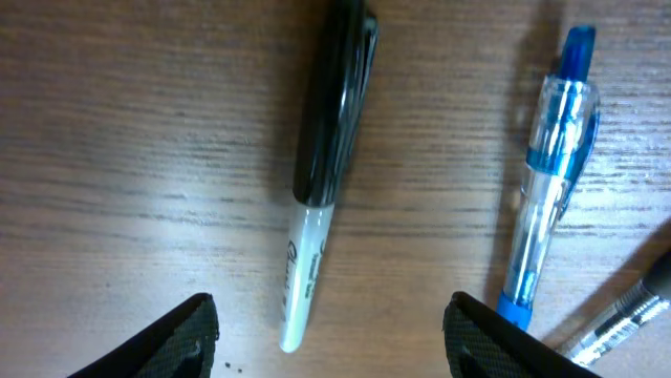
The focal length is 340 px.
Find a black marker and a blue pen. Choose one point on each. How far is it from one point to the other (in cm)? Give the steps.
Black marker: at (343, 59), depth ~ 7.2 cm
Blue pen: at (564, 129), depth ~ 8.0 cm
Difference across the image ~ 5.4 cm
Depth difference = 8.0 - 7.2 = 0.8 cm
Straight-line distance = sqrt(difference across the image**2 + depth difference**2) = sqrt(5.4**2 + 0.8**2) = 5.5 cm
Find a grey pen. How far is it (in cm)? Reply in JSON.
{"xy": [642, 303], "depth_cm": 12.0}
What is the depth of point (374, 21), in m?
0.074
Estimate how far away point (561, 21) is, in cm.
7.5
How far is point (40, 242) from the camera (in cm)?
12.2
